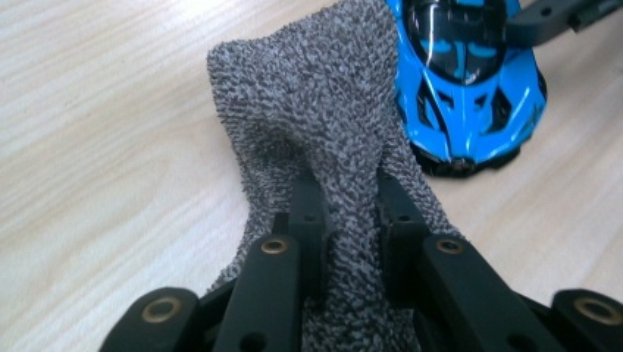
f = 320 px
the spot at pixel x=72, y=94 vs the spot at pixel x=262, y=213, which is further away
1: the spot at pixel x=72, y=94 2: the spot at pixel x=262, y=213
1

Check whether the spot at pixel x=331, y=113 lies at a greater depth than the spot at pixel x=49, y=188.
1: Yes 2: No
2

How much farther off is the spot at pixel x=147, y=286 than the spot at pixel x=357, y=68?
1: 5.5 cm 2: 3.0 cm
2

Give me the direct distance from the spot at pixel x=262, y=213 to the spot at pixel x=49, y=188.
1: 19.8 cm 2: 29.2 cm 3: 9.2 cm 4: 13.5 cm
3

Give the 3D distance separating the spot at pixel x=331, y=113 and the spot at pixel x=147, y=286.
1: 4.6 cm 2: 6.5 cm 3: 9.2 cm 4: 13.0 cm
3

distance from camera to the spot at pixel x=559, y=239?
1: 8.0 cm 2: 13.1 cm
2

